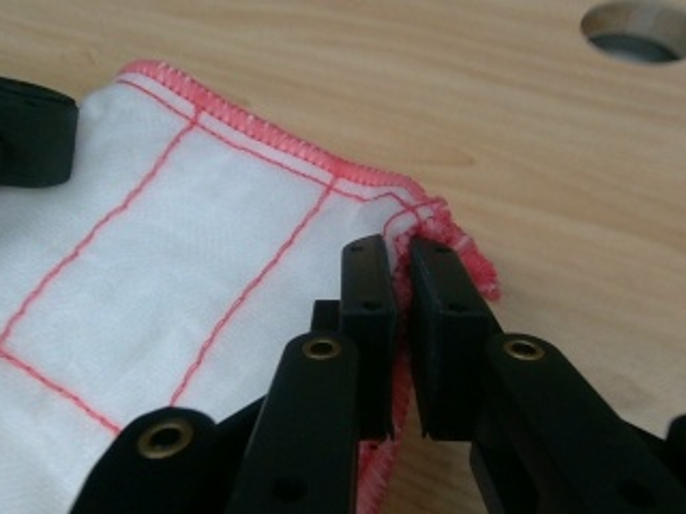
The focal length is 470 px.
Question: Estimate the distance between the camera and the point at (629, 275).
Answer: About 13.8 cm.

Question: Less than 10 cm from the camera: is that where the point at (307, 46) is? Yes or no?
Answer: No.

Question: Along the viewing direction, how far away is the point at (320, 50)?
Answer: About 21.4 cm.

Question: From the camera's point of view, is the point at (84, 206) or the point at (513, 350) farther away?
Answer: The point at (84, 206).

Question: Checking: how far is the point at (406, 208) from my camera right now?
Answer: About 10.4 cm.

